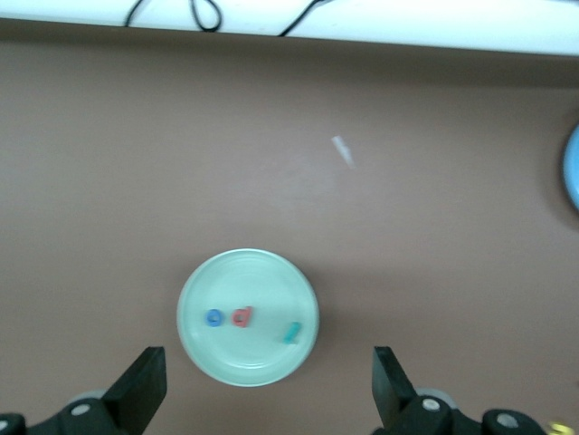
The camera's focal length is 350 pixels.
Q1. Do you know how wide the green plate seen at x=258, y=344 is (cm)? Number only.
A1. 20.2

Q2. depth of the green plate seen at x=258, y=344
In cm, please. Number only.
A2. 52.0

